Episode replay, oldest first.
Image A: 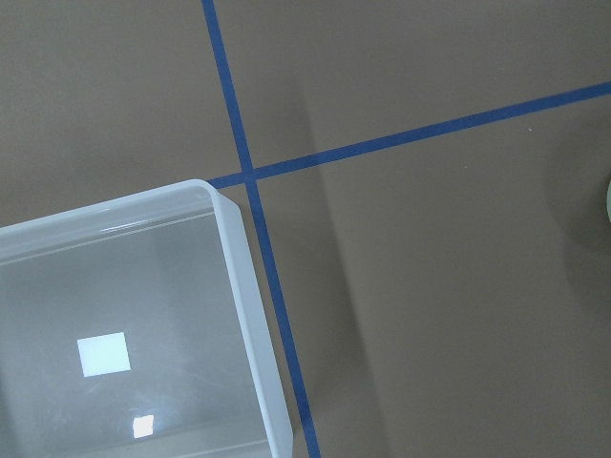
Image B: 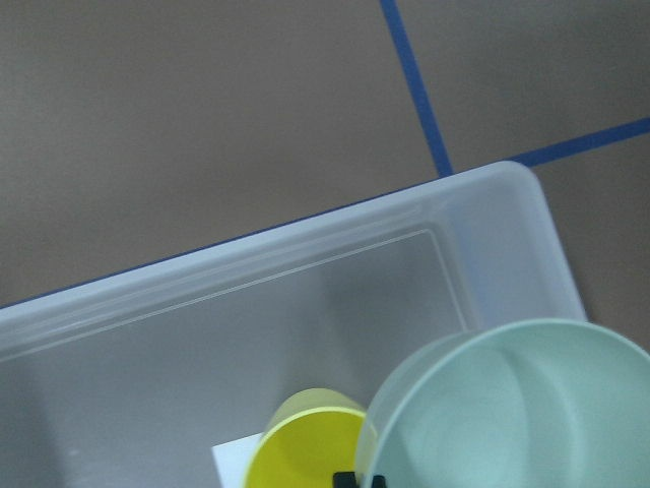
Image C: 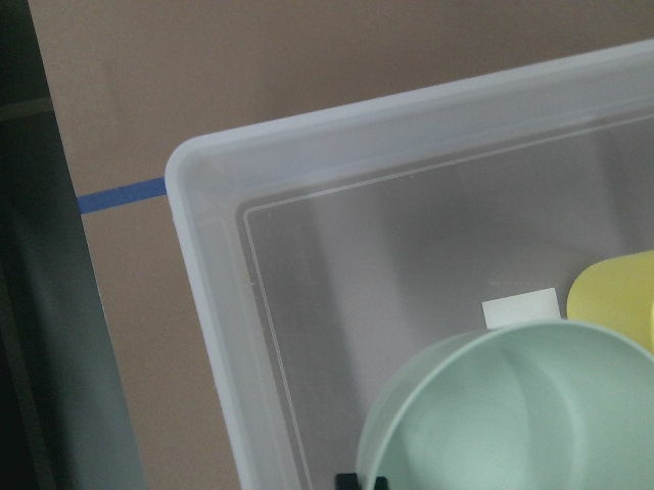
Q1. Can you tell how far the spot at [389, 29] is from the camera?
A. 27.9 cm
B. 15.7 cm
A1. A. 27.9 cm

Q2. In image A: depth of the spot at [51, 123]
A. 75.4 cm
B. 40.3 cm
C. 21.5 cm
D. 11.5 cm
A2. B. 40.3 cm

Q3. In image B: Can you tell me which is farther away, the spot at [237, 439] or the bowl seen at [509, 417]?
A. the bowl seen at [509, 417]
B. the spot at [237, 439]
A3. B. the spot at [237, 439]

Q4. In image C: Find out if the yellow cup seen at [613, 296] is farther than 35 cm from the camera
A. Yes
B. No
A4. B. No

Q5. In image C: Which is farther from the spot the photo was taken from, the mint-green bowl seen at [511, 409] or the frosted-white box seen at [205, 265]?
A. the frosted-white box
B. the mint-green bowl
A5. B. the mint-green bowl

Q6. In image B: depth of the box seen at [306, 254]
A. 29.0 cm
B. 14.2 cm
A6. A. 29.0 cm

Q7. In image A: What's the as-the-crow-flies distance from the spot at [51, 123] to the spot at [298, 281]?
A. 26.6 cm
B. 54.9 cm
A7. A. 26.6 cm

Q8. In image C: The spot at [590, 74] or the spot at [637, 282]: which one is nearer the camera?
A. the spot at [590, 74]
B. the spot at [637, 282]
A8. A. the spot at [590, 74]

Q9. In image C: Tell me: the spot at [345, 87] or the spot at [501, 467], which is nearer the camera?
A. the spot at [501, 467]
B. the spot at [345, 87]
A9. A. the spot at [501, 467]

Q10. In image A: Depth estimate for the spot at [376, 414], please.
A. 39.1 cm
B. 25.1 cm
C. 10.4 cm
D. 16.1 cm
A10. A. 39.1 cm

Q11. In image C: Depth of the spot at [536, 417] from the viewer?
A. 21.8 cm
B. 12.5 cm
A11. A. 21.8 cm

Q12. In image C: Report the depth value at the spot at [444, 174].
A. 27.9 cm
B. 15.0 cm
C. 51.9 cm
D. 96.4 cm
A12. A. 27.9 cm

